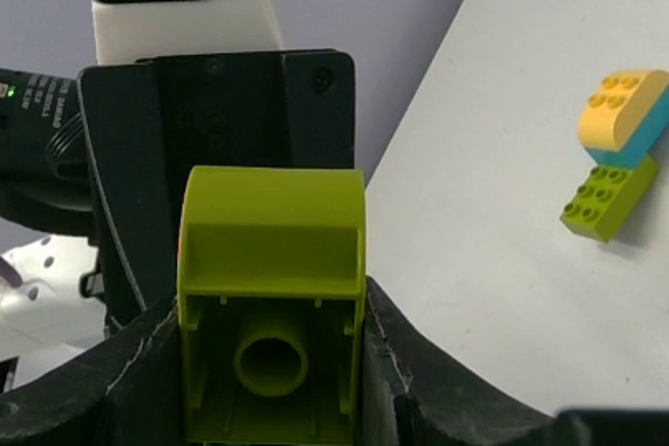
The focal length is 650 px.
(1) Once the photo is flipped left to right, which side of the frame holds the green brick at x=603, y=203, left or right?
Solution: left
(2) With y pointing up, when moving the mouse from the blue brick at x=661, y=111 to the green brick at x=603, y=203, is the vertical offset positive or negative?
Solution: negative
